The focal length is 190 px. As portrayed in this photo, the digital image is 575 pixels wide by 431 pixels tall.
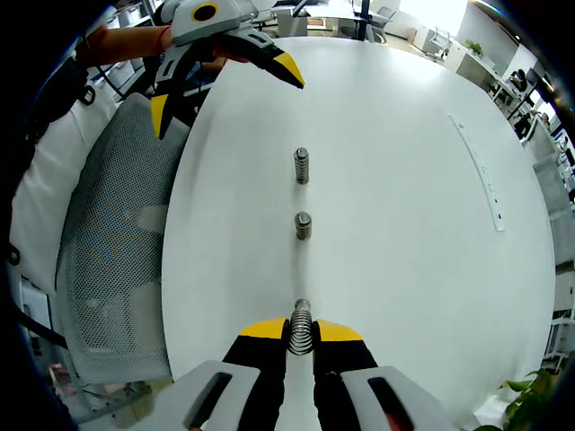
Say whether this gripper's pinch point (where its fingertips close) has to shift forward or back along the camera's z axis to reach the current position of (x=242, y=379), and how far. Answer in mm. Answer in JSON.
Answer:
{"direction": "back", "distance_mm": 76}

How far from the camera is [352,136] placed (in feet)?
0.85

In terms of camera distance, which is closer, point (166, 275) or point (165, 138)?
point (166, 275)

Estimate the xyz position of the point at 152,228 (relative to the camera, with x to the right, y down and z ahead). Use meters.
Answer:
(-0.223, -0.002, 0.238)

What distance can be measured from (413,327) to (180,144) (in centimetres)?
46.4

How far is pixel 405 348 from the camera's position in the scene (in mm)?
177

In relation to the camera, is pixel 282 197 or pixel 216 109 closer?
pixel 282 197

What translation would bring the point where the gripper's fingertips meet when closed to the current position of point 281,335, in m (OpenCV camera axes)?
(-0.011, -0.010, -0.042)

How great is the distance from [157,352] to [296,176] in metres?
0.32

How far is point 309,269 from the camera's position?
0.21 m

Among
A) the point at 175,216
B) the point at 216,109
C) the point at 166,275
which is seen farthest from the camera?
the point at 216,109

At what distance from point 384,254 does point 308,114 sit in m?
0.24

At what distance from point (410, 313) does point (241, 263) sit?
0.712 ft

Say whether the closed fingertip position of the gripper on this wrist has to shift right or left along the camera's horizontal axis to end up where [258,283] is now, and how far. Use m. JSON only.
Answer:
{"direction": "left", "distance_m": 0.046}

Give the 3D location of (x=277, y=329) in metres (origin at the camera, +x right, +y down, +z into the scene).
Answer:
(-0.009, 0.051, 0.088)

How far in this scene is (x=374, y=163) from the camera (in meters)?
0.24

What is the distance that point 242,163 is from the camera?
0.825ft

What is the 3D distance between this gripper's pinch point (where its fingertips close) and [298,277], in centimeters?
8.4

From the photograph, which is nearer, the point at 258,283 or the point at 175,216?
the point at 258,283

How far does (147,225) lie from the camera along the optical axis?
0.759 feet

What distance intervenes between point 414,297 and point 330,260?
0.399 feet

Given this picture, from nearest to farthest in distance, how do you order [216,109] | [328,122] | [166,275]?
[166,275] → [328,122] → [216,109]

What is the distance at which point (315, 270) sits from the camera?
21.0 centimetres

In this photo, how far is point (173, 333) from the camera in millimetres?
192

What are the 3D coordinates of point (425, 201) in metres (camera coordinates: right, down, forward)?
(0.187, -0.040, 0.226)

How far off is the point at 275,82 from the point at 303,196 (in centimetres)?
28.0

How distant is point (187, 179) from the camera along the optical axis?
0.25 meters
